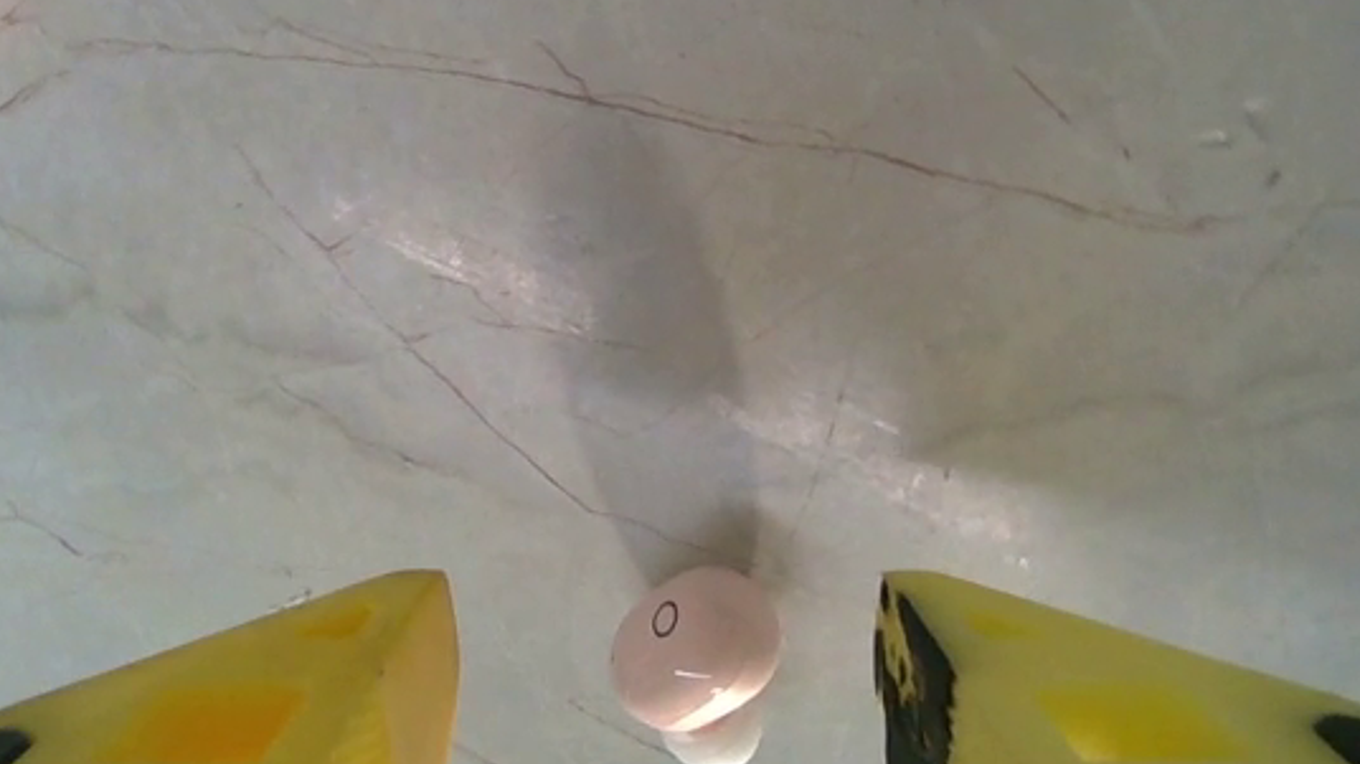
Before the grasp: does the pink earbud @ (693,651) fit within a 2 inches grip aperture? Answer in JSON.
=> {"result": true}
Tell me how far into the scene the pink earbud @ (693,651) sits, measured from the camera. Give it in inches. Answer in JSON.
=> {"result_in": 4.5}
